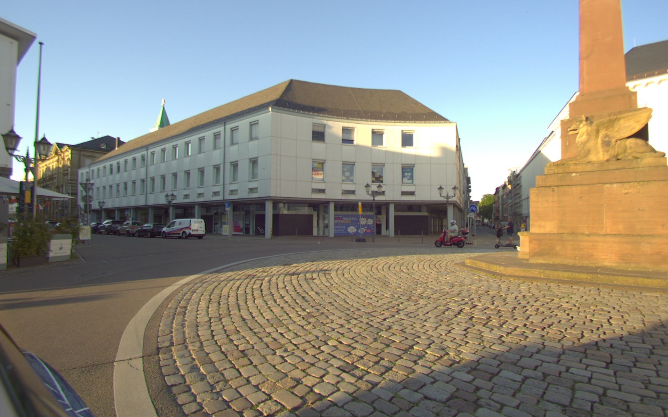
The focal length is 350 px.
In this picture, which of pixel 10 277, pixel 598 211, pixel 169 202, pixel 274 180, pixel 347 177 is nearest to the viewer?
pixel 598 211

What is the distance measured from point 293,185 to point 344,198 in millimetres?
5426

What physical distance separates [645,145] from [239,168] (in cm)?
3112

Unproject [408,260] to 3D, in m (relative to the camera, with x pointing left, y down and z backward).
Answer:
(-2.62, 1.70, -11.43)

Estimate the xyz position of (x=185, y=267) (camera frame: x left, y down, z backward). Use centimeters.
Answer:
(443, 181, -1073)

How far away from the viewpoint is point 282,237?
3462 centimetres

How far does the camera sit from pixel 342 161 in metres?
34.5

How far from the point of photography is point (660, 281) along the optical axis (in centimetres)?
623

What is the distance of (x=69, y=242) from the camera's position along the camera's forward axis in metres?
13.5

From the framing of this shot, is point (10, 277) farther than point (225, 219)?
No

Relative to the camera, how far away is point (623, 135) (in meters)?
7.73

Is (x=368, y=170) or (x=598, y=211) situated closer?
(x=598, y=211)

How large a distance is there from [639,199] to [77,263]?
54.1ft

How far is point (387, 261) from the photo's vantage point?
35.7 ft

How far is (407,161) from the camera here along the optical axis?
3572 cm

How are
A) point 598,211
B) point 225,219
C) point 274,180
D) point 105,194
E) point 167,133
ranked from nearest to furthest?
point 598,211 < point 274,180 < point 225,219 < point 167,133 < point 105,194

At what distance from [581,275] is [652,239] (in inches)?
68.2

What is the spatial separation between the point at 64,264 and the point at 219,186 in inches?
984

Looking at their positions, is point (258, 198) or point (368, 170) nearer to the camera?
point (258, 198)

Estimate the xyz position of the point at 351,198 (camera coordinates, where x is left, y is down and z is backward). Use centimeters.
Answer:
(-225, -82, -3460)

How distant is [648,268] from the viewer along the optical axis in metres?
7.16

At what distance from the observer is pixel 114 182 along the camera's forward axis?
56.7 m

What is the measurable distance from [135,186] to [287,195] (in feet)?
101
